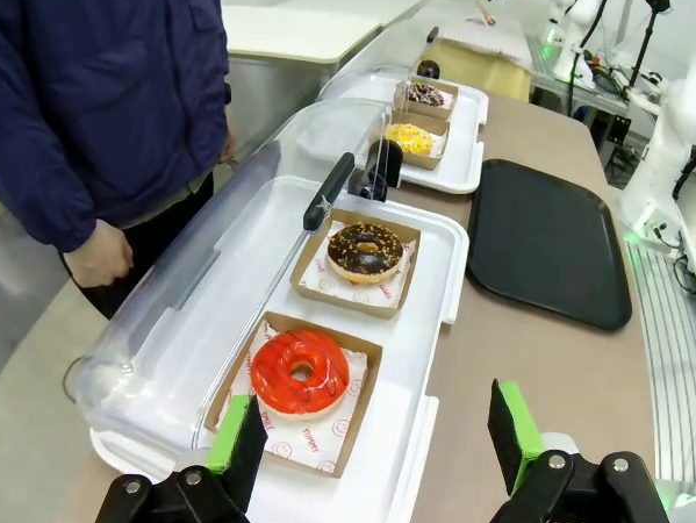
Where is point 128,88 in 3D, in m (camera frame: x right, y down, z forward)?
(-0.285, -0.227, 0.467)

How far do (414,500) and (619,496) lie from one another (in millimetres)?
288

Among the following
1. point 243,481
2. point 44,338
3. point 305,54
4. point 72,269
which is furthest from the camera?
point 44,338

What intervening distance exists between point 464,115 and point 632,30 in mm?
2564

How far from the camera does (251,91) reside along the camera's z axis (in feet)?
7.73

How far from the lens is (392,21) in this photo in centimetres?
158.1

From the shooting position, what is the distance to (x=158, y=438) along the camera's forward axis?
353 mm

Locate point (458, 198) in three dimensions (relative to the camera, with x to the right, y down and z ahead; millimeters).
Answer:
(180, -103, 666)

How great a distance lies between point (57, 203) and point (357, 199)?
41.0 centimetres

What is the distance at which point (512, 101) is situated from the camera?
99.5cm

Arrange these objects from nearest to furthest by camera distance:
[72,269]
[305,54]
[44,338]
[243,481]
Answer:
1. [243,481]
2. [72,269]
3. [305,54]
4. [44,338]

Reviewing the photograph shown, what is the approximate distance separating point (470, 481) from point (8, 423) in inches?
59.94

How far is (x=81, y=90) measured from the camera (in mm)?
419

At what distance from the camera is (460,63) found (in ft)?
5.48

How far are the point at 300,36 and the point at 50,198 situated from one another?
3.450 ft

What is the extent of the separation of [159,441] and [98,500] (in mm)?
91

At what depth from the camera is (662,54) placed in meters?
2.29

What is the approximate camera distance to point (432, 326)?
476 millimetres

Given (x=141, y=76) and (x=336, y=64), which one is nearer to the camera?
(x=141, y=76)

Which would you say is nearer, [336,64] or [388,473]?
[388,473]

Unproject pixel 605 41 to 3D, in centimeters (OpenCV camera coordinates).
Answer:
(184.5, -158.4, 232.2)

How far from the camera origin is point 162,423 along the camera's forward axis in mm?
369

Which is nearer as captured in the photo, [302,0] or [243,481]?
[243,481]
